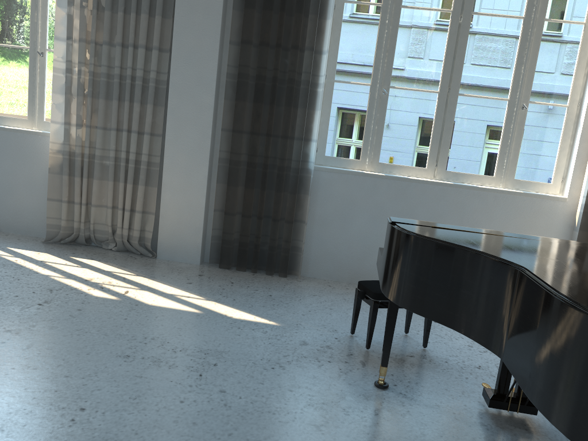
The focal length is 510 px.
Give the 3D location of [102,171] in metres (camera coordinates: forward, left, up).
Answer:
(4.24, 1.59, 0.46)

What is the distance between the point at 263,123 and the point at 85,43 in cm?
156

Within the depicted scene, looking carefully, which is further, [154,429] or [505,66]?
[505,66]

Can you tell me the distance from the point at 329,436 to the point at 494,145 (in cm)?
287

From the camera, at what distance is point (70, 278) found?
3488 millimetres

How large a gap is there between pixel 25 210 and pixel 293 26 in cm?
279

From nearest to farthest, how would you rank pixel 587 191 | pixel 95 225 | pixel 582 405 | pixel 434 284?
pixel 582 405 → pixel 434 284 → pixel 587 191 → pixel 95 225

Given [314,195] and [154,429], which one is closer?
[154,429]

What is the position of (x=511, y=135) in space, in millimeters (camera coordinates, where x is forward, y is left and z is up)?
(3961, -1695, 713)

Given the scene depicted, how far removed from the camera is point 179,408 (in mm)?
2052

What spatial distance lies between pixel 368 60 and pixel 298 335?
7.49ft

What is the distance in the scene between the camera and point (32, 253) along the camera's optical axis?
397 cm

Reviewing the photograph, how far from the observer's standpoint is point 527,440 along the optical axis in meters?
2.12

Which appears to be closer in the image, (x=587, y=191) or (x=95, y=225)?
(x=587, y=191)

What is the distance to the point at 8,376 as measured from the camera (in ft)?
7.01

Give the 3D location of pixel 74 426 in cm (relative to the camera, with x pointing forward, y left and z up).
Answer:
(185, 80, -73)

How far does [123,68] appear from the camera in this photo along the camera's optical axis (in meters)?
4.11

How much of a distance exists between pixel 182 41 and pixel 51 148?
4.62 feet

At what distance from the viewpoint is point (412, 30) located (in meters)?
3.94

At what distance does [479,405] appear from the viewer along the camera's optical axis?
2.37 metres

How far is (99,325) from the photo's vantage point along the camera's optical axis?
276 centimetres

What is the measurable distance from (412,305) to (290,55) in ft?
8.34

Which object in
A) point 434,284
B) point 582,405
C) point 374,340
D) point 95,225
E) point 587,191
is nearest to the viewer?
point 582,405
